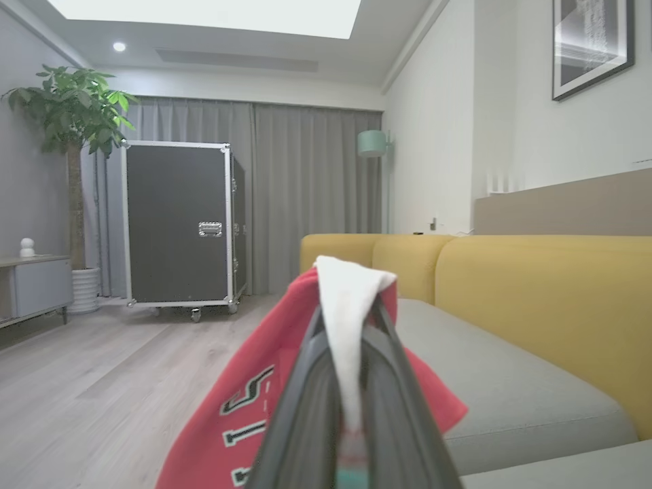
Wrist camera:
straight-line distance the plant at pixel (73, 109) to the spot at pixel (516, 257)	307cm
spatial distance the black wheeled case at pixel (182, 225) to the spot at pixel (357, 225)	184cm
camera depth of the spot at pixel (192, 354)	181cm
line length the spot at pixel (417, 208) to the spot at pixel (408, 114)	87cm
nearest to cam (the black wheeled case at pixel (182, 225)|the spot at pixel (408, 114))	the black wheeled case at pixel (182, 225)
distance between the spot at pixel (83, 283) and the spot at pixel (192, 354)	144cm
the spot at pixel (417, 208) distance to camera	264cm
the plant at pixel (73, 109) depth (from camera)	253cm
